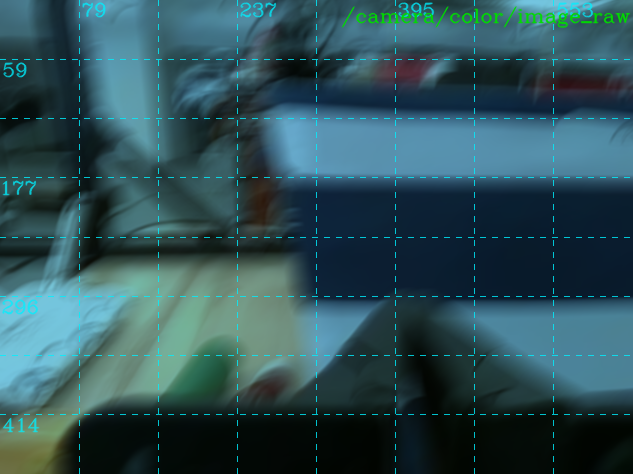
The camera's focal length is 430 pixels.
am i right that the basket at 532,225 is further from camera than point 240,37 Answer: nope
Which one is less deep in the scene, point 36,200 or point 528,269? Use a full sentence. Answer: Between point 36,200 and point 528,269, the one that comes first in depth is point 528,269.
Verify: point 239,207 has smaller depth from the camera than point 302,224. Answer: nope
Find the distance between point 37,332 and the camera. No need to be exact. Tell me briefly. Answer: Judging by eye, point 37,332 is 0.43 metres from the camera.
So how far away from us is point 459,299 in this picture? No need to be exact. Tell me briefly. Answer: Looking through the camera, point 459,299 is about 0.19 metres away.
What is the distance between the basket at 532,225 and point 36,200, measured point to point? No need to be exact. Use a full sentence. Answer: The basket at 532,225 and point 36,200 sit about 5.29 metres from each other.
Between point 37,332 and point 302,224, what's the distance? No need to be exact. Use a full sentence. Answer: Measured in 3D, the distance from point 37,332 to point 302,224 is 0.37 metres.
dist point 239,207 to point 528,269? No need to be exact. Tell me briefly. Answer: The distance separating point 239,207 and point 528,269 is roughly 2.78 metres.
